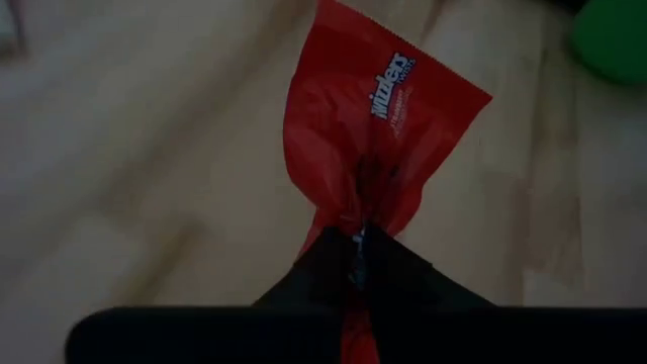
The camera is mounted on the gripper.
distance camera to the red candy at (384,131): 108mm
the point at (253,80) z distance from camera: 275mm
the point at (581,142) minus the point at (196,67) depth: 59mm
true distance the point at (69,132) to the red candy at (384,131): 220mm
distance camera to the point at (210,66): 273mm
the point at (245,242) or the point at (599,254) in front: the point at (245,242)
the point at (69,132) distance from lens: 216mm
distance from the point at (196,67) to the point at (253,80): 48mm
